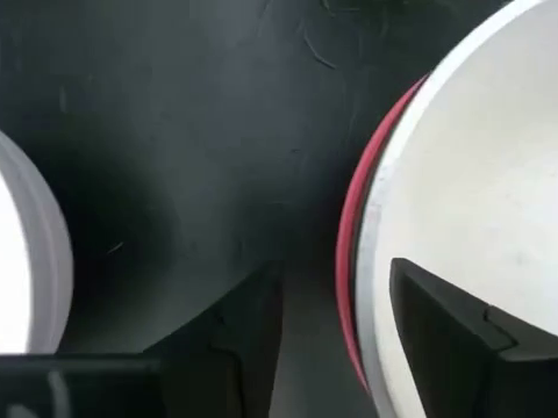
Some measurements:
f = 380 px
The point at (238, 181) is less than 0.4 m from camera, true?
yes

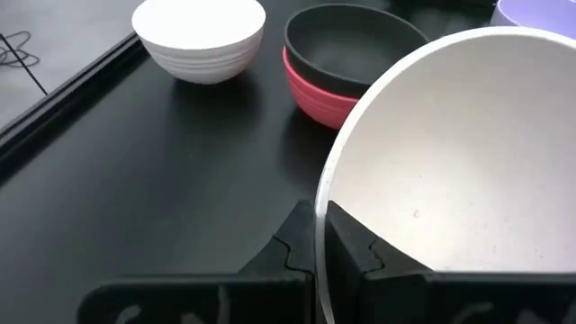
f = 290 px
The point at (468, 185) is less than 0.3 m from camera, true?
yes

